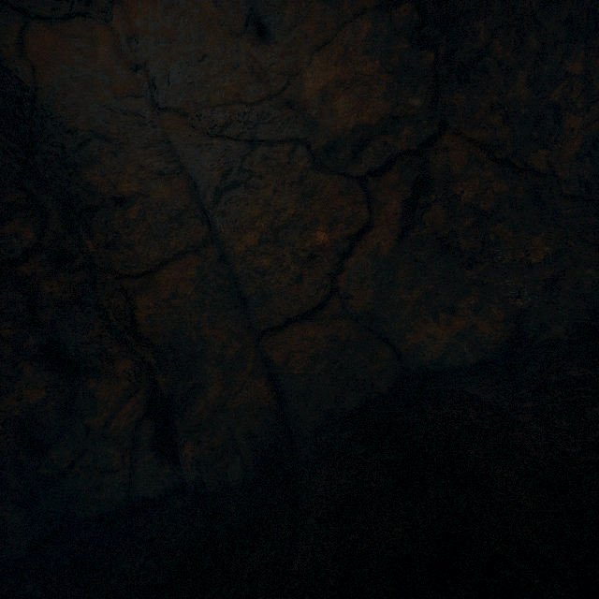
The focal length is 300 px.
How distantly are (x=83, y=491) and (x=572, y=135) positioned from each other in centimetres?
733

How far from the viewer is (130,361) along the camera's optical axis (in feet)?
11.9

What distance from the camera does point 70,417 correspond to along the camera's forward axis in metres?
3.63

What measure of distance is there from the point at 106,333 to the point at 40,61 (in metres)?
2.74

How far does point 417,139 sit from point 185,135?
2681mm

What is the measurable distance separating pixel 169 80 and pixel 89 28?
2.42 feet

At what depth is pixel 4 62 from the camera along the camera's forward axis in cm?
277

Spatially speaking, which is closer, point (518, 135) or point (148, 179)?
point (148, 179)

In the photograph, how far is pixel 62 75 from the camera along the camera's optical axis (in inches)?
115

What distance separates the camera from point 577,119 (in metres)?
3.79

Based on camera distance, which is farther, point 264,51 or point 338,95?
point 338,95

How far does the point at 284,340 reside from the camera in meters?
3.35

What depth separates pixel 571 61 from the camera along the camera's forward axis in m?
3.61

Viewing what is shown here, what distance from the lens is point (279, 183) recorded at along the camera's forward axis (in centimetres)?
343

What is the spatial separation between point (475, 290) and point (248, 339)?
2.69 metres

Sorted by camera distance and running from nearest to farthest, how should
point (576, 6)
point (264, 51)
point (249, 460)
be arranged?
point (249, 460) → point (264, 51) → point (576, 6)

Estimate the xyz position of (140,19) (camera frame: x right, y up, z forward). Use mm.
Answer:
(-1503, 2656, 2838)

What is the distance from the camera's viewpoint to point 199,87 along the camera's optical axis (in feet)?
10.4

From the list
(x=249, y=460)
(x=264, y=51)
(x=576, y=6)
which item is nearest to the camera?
(x=249, y=460)

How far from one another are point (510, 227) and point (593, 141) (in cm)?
195

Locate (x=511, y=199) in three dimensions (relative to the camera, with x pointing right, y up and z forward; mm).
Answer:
(2407, 1132, 3400)

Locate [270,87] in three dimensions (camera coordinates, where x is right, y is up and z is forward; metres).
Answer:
(-0.31, 2.28, 3.23)

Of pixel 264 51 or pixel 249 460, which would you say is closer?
pixel 249 460
